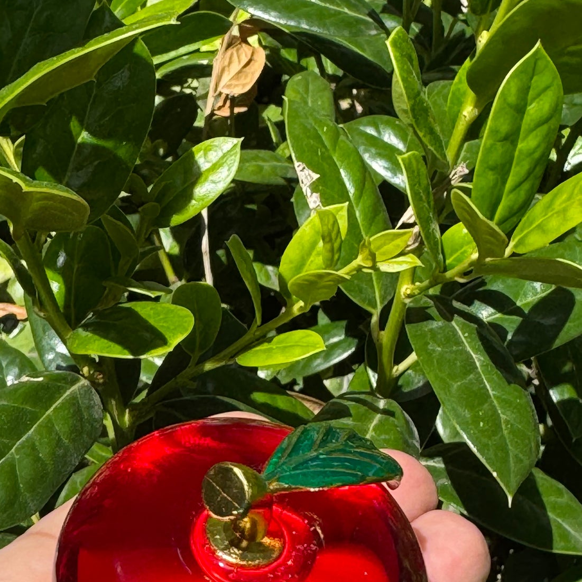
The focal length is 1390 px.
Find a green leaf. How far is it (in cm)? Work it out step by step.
Location: (336, 182)
Edge pixels: (294, 76), (384, 305)
Span in pixels = √((384 − 294)² + (305 − 76)²) = 246 px
Real span ≈ 4.5 cm
Depth = focal length × real span / span in pixels = 1390 × 4.5 / 246 = 25.4 cm
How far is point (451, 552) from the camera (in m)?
0.260
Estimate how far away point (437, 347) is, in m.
0.242
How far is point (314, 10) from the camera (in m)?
0.270
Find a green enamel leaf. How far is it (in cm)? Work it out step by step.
Location: (326, 460)
Edge pixels: (266, 462), (396, 461)
Span in pixels = √((396 − 266)² + (462 − 461)²) = 130 px
Real span ≈ 1.9 cm
Depth = focal length × real span / span in pixels = 1390 × 1.9 / 130 = 20.3 cm
